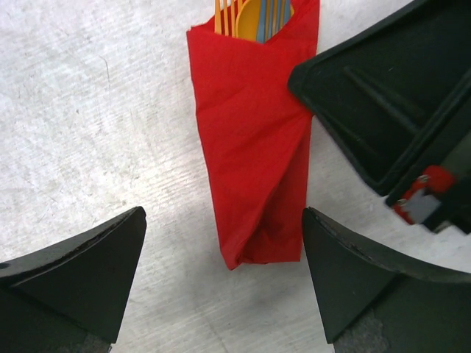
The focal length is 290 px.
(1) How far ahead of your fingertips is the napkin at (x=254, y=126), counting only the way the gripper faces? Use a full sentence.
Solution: For the fingertips to be even with the napkin at (x=254, y=126), the arm must advance 4.5 centimeters.
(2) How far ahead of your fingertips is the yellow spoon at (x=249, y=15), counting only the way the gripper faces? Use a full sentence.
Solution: For the fingertips to be even with the yellow spoon at (x=249, y=15), the arm must advance 12.8 centimeters.
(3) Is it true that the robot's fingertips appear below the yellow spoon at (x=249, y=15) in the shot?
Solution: Yes.
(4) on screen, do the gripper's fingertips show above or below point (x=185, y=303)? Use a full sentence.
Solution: The gripper's fingertips appear above point (x=185, y=303) in the frame.
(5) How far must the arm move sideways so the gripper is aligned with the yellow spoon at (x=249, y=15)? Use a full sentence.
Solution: In the left-right direction, the yellow spoon at (x=249, y=15) is displaced from the claw by 1.3 centimeters to the right.
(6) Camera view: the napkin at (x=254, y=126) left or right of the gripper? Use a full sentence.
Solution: Measured against the claw, the napkin at (x=254, y=126) lies right.
